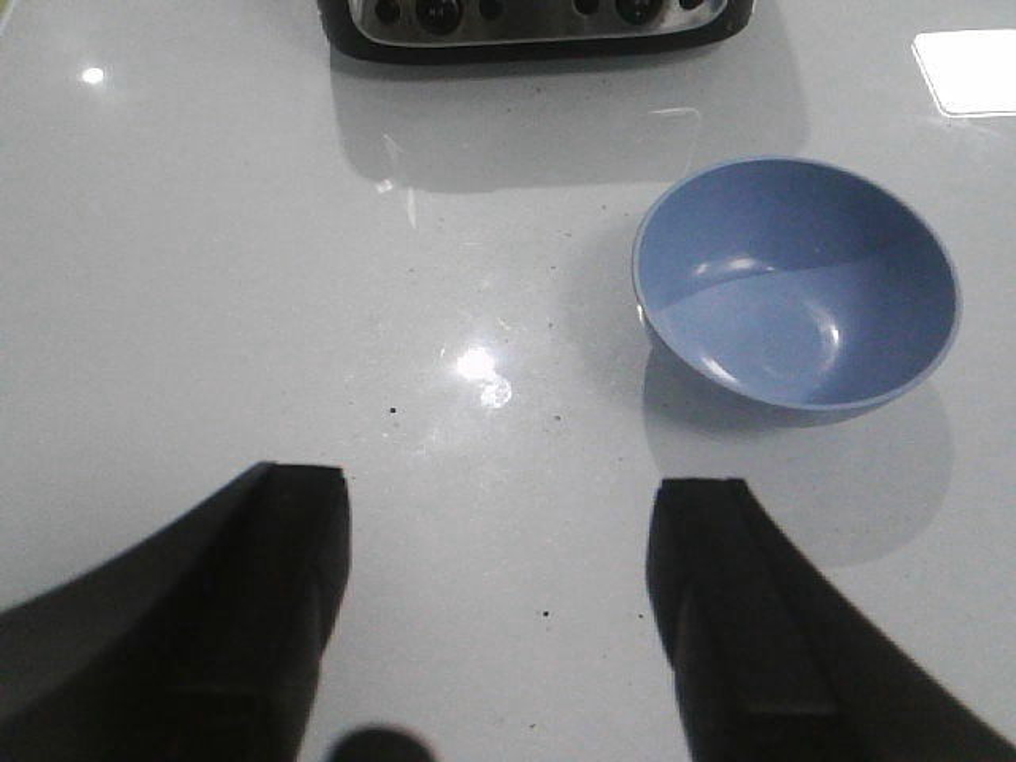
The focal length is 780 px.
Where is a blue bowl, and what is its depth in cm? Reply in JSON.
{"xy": [797, 283], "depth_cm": 38.9}
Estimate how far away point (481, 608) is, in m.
0.32
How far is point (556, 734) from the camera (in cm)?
29.5
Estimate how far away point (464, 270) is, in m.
0.41
